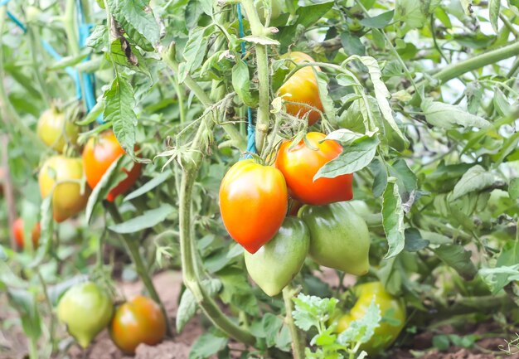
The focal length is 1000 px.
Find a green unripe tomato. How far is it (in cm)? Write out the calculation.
Pixel: (279, 257)
Endpoints: (259, 287), (303, 223)
Apparent span = √((303 − 259)² + (287 − 223)²) = 78 px
True span ≈ 7.0 cm
Depth = focal length × true span / apparent span = 1000 × 7.0 / 78 = 89.7 cm
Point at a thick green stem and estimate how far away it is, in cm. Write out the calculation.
Pixel: (138, 262)
Endpoints: (107, 201), (170, 333)
Apparent span = √((170 − 107)² + (333 − 201)²) = 146 px
True span ≈ 20.3 cm
Depth = focal length × true span / apparent span = 1000 × 20.3 / 146 = 139.0 cm
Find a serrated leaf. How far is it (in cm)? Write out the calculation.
Pixel: (381, 94)
Endpoints: (366, 56), (405, 145)
Apparent span = √((405 − 366)² + (145 − 56)²) = 97 px
True span ≈ 8.3 cm
Depth = focal length × true span / apparent span = 1000 × 8.3 / 97 = 85.6 cm
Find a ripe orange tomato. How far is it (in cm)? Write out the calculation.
Pixel: (253, 203)
Endpoints: (253, 160), (253, 253)
Apparent span = 253 − 160 = 93 px
True span ≈ 8.1 cm
Depth = focal length × true span / apparent span = 1000 × 8.1 / 93 = 87.1 cm
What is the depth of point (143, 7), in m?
0.88
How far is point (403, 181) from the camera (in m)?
0.93
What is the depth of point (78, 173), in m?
1.31
